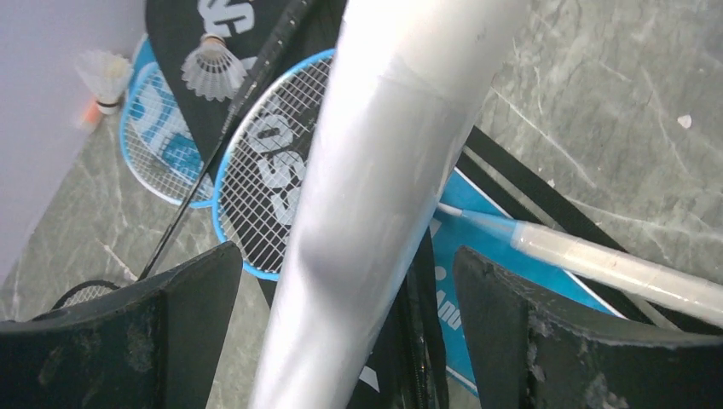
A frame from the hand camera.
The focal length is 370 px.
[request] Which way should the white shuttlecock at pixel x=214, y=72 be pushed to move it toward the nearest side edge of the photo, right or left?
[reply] left
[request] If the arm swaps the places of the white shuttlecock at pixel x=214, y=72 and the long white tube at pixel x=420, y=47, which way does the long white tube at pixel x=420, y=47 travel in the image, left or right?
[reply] left
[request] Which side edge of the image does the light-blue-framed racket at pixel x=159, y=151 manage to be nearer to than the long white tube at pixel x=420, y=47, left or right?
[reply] left
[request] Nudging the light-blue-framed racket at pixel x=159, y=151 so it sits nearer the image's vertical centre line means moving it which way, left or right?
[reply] right
